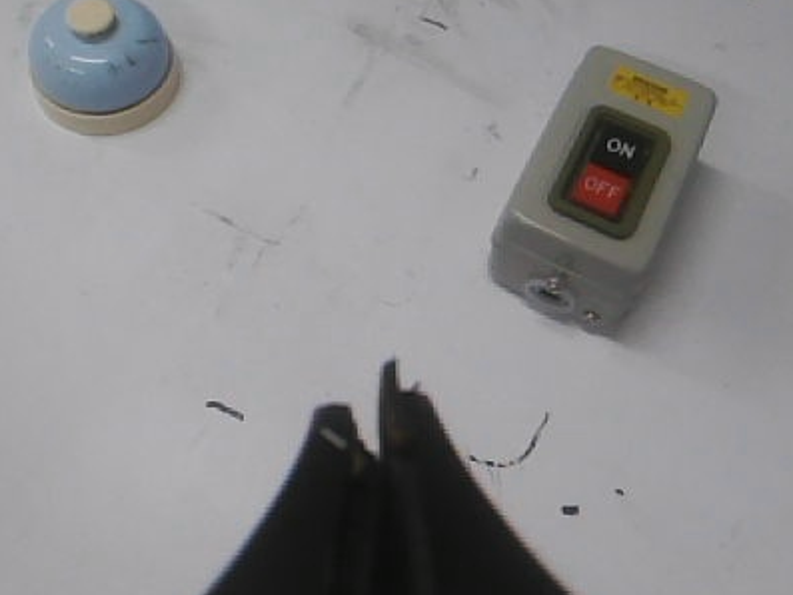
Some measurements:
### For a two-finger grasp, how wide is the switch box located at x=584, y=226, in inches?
About 2.1 in.

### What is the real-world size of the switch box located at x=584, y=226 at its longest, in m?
About 0.107 m.

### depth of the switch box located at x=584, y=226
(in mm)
About 354 mm.

